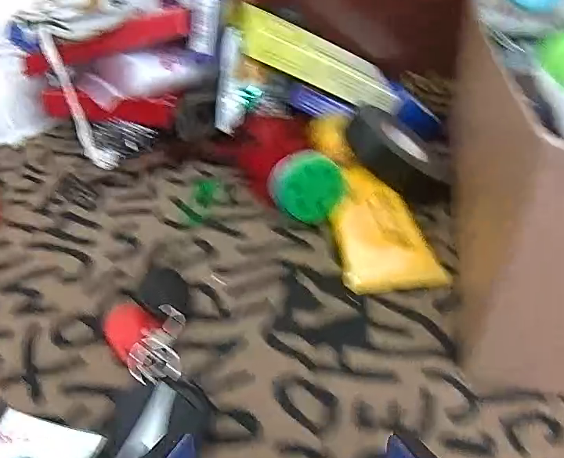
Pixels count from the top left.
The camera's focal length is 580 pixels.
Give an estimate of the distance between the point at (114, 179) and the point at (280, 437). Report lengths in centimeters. ~23 cm
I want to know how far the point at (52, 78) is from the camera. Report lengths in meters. The camera is 0.44 m from the point at (52, 78).
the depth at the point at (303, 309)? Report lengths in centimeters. Roughly 28 cm from the viewpoint.
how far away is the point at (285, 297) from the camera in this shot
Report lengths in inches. I'd estimate 11 in.
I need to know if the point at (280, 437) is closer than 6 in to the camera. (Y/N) N.
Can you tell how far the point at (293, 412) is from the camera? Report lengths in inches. I'd say 9 in.
